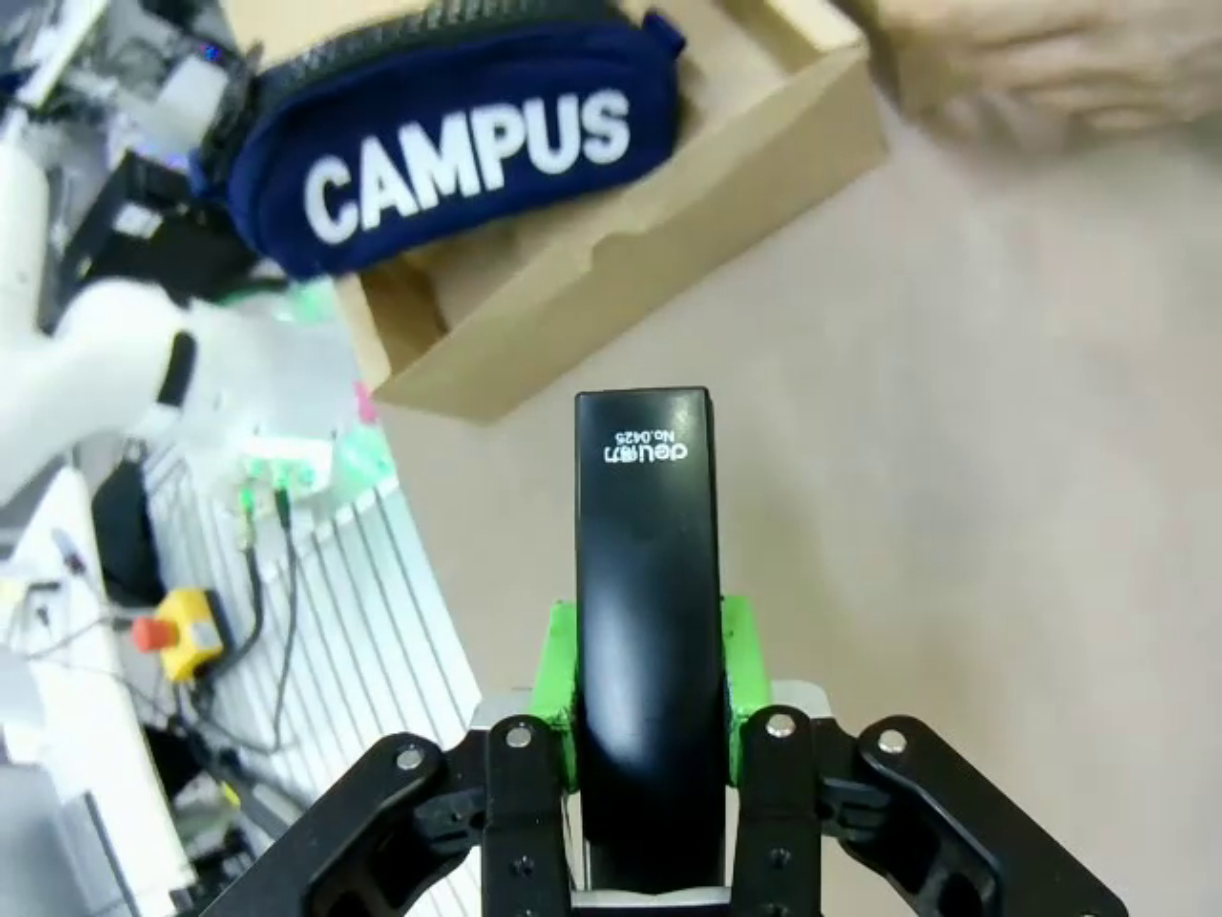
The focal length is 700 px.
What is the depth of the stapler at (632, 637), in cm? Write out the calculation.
Actual span ~ 2.6 cm
Edges: (578, 638), (721, 637)
Apparent span = sqrt((721 - 578)**2 + (638 - 637)**2) = 143 px
Depth = focal length * actual span / apparent span = 700 * 2.6 / 143 = 12.7 cm
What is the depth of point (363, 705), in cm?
56.3
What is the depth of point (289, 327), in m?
0.562
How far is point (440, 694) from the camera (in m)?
0.529
